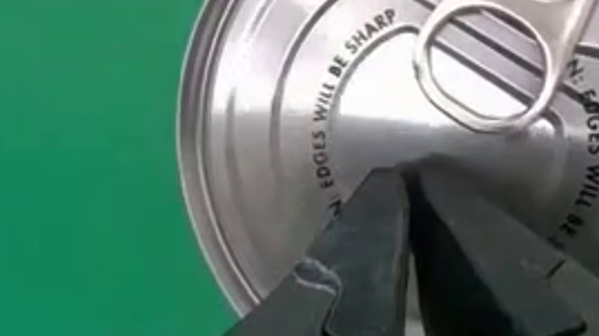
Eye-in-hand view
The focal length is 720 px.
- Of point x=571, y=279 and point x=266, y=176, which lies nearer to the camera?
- point x=571, y=279
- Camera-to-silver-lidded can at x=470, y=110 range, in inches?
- ~4.0 inches
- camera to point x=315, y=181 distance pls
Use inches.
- ~4.4 inches
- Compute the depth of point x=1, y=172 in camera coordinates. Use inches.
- ~6.2 inches
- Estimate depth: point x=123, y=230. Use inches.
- ~5.8 inches
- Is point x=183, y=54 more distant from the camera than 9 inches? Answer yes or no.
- no
